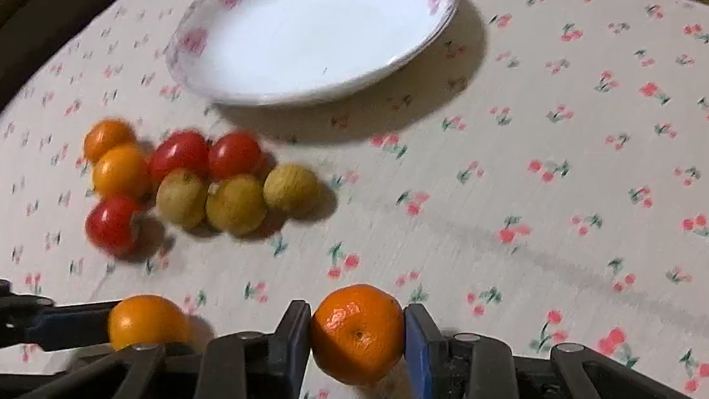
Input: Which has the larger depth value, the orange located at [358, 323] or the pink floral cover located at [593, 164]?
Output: The pink floral cover, it's more distant.
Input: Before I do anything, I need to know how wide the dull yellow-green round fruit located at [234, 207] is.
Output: 0.028 m or so.
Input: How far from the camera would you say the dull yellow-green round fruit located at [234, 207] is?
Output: Roughly 0.214 m.
